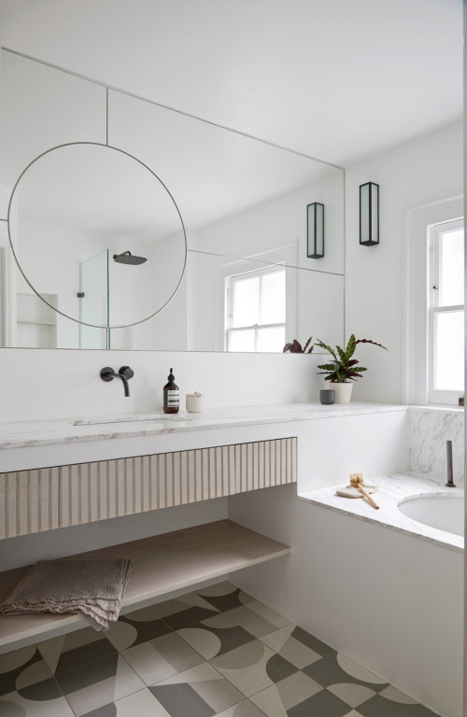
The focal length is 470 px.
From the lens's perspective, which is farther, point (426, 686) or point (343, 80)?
point (343, 80)

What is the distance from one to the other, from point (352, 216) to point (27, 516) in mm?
2387

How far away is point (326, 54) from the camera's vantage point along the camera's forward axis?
1.84 m

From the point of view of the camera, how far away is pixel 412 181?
101 inches

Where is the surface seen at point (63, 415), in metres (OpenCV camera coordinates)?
(-0.68, 0.23, 1.90)

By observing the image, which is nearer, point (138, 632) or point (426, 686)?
point (426, 686)

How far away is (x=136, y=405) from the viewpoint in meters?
2.10

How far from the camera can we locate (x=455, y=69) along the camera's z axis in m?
1.94

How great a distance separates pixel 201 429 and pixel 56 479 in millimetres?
526

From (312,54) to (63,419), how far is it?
1.73 m

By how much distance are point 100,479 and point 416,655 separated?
1165mm

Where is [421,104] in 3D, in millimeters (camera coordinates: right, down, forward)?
(869, -1175, 2186)

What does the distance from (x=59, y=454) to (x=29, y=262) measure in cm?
82

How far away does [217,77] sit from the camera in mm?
1982

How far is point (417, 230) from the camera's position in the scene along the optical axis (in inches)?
101

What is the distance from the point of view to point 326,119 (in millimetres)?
2326

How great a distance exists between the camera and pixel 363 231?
276cm

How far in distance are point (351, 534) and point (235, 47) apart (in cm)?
188

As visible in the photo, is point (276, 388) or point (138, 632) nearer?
point (138, 632)

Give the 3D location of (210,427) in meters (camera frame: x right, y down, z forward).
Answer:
(-0.08, 0.25, 1.74)

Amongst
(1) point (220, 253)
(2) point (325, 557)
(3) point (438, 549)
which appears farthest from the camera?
(1) point (220, 253)

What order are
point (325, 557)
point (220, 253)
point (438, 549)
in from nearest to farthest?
point (438, 549) → point (325, 557) → point (220, 253)

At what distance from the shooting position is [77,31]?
66.7 inches
